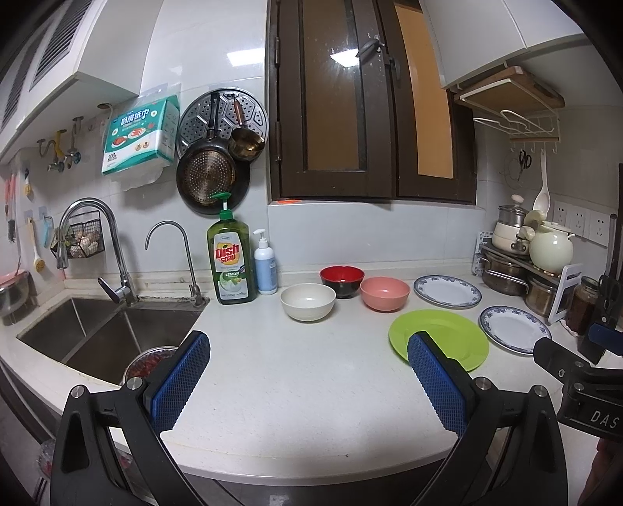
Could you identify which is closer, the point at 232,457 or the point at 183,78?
the point at 232,457

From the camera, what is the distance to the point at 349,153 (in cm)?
66.8

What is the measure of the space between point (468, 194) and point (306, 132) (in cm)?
62.3

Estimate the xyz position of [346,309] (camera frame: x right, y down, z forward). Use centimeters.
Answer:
(9.4, 11.1, 58.2)

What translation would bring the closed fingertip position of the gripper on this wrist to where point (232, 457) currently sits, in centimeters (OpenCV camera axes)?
(-9.5, 20.6, 8.5)

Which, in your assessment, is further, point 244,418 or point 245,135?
point 245,135

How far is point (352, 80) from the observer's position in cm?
57.9

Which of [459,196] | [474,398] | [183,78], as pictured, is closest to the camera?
[474,398]

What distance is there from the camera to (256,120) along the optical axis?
56.2 cm

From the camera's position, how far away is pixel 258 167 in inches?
24.31

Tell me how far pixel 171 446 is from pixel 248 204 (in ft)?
1.98

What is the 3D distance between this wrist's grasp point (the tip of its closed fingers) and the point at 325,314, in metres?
0.40

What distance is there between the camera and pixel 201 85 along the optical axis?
516 mm

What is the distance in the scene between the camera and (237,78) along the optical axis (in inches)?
20.51

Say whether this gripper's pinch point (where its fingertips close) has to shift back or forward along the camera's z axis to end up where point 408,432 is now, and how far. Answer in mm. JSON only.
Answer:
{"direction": "forward", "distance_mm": 111}

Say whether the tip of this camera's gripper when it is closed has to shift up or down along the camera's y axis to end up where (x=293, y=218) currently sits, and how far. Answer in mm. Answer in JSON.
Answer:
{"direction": "up", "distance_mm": 166}

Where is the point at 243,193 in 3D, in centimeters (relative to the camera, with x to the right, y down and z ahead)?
(-18.0, -19.8, 63.0)

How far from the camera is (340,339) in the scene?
46.4 cm

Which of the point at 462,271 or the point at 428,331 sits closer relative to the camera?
the point at 428,331

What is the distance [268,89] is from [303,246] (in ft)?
1.66

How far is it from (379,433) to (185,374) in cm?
28.4

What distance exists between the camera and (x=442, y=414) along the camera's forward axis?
68 mm

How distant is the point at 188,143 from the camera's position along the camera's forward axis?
57.1cm

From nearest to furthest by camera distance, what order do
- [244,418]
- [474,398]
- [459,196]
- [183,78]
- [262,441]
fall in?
[474,398] → [262,441] → [244,418] → [183,78] → [459,196]

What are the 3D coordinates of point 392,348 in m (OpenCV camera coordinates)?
(0.161, 0.162, 0.422)

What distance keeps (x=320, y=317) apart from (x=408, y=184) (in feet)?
1.70

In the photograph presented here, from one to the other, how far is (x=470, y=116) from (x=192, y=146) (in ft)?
3.17
